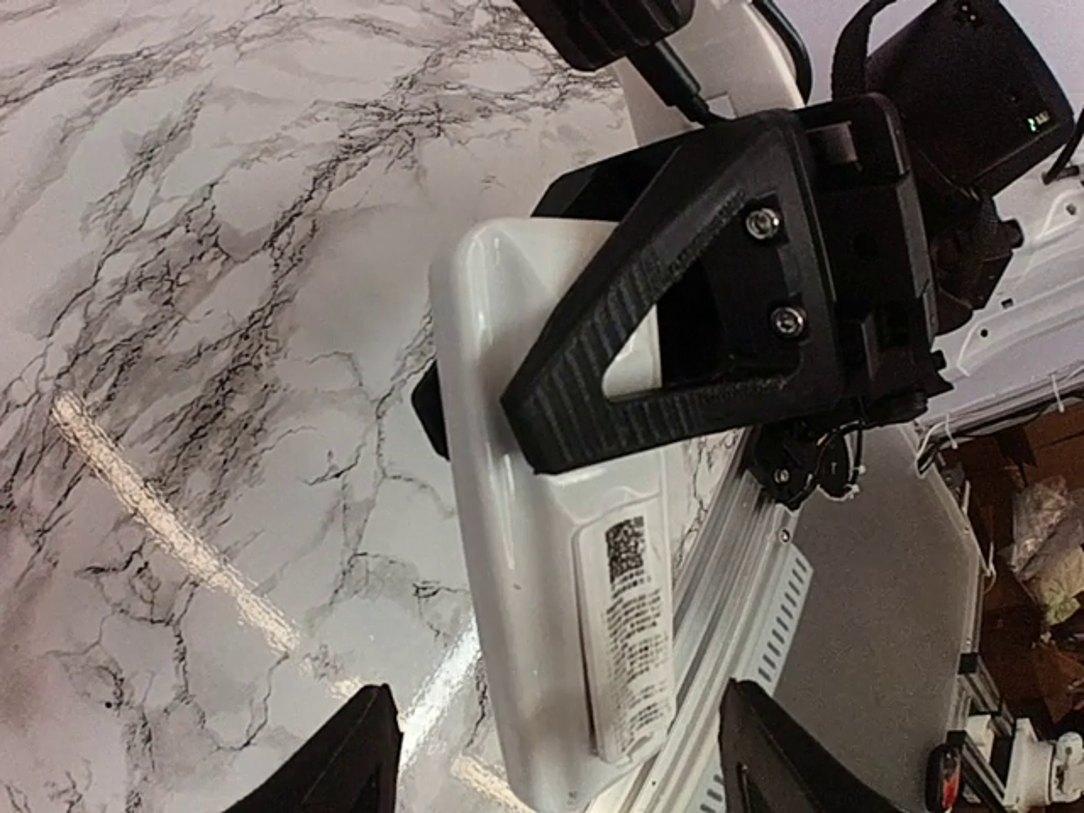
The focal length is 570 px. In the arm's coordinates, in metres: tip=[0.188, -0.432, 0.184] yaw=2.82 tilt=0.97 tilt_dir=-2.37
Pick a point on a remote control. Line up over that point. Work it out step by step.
Remote control: at (508, 561)
Going straight down, the gripper lands at: (526, 710)
Error right in the picture ≈ -0.010 m
Error up in the picture ≈ 0.028 m
Picture right, in the arm's axes = (cos(yaw), sin(yaw)) = (cos(2.82), sin(2.82)) = (-0.949, 0.316)
Picture up, in the arm's axes = (-sin(yaw), cos(yaw)) = (-0.316, -0.949)
Move = error right × picture right + error up × picture up = -0.010 × (-0.949, 0.316) + 0.028 × (-0.316, -0.949) = (0.001, -0.030) m
Goal = tip + move = (0.188, -0.432) + (0.001, -0.030) = (0.189, -0.462) m
Length of the move = √(0.001² + (-0.030)²) = 0.030 m
Lined up to begin with (within 0.02 m)? 0.030 ≥ 0.02, so no
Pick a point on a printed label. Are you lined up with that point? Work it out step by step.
Printed label: at (629, 625)
Going straight down, the gripper lands at: (526, 710)
Error right in the picture ≈ 0.018 m
Error up in the picture ≈ 0.016 m
Picture right, in the arm's axes = (cos(yaw), sin(yaw)) = (cos(2.82), sin(2.82)) = (-0.949, 0.316)
Picture up, in the arm's axes = (-sin(yaw), cos(yaw)) = (-0.316, -0.949)
Move = error right × picture right + error up × picture up = 0.018 × (-0.949, 0.316) + 0.016 × (-0.316, -0.949) = (-0.022, -0.009) m
Goal = tip + move = (0.188, -0.432) + (-0.022, -0.009) = (0.166, -0.441) m
Length of the move = √((-0.022)² + (-0.009)²) = 0.024 m
Lined up (within 0.02 m)? 0.024 ≥ 0.02, so no
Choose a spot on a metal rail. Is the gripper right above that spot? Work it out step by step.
Metal rail: at (739, 568)
Going straight down, the gripper lands at: (526, 710)
Error right in the picture ≈ 0.265 m
Error up in the picture ≈ 0.062 m
Picture right, in the arm's axes = (cos(yaw), sin(yaw)) = (cos(2.82), sin(2.82)) = (-0.949, 0.316)
Picture up, in the arm's axes = (-sin(yaw), cos(yaw)) = (-0.316, -0.949)
Move = error right × picture right + error up × picture up = 0.265 × (-0.949, 0.316) + 0.062 × (-0.316, -0.949) = (-0.271, 0.025) m
Goal = tip + move = (0.188, -0.432) + (-0.271, 0.025) = (-0.083, -0.407) m
Length of the move = √((-0.271)² + 0.025²) = 0.272 m
Lined up (within 0.02 m)? 0.272 ≥ 0.02, so no
